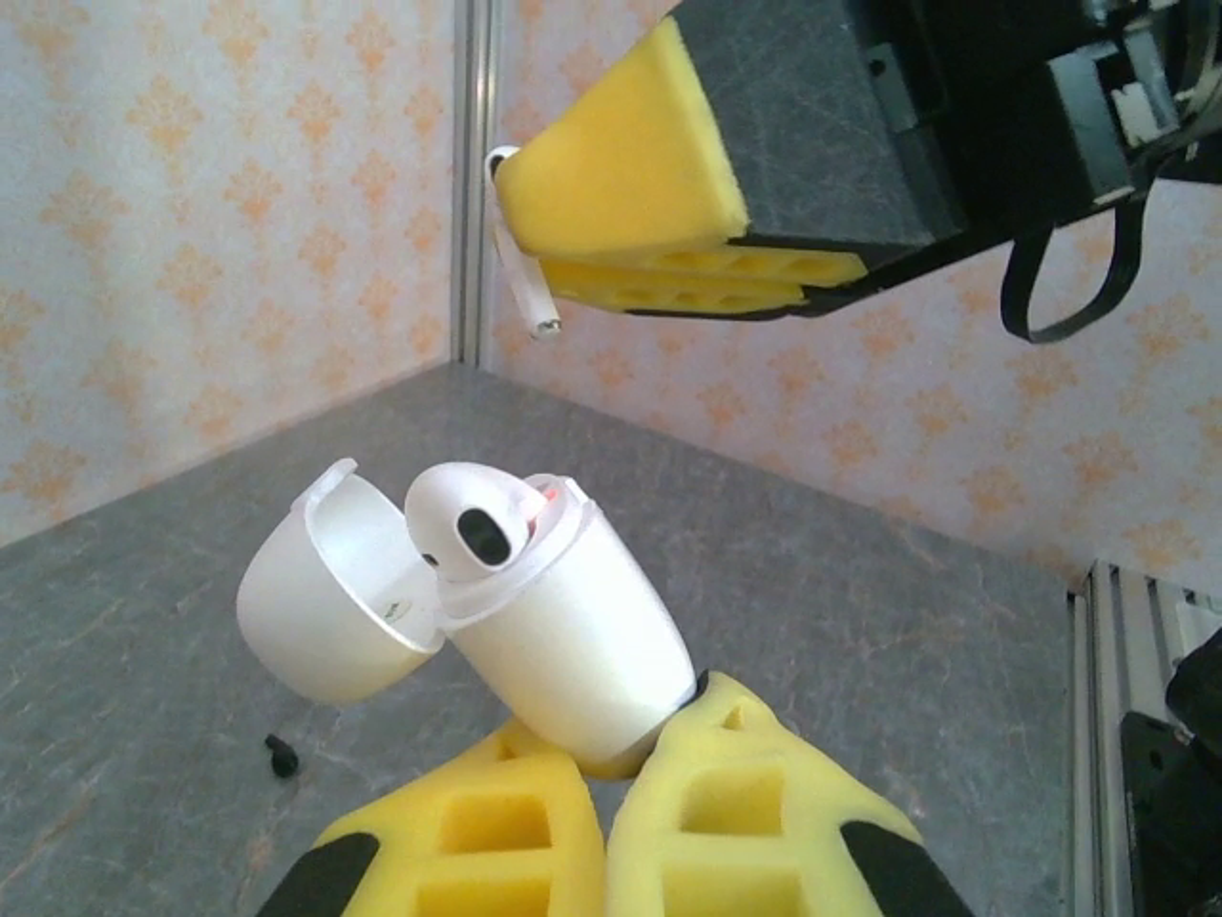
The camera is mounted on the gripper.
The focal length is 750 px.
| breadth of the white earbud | 13 mm |
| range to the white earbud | 72 mm |
